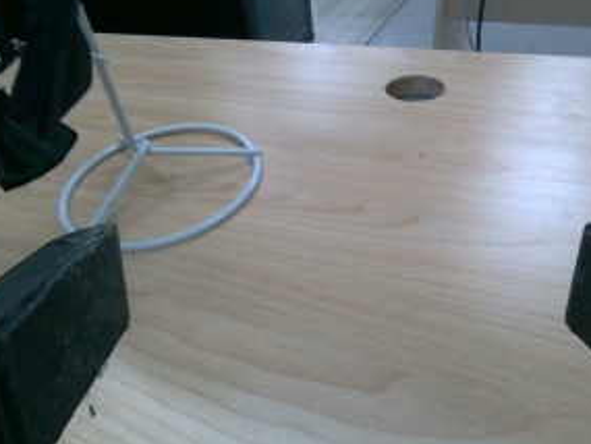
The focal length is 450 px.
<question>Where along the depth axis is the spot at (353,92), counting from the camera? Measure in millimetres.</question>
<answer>377 millimetres</answer>
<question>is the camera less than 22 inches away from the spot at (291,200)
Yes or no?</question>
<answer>Yes</answer>
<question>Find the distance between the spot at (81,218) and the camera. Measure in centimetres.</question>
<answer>29.2 centimetres</answer>
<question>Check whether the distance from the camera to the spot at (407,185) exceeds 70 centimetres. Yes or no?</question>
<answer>No</answer>
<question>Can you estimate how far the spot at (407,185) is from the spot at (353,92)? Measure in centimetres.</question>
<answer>13.3 centimetres</answer>
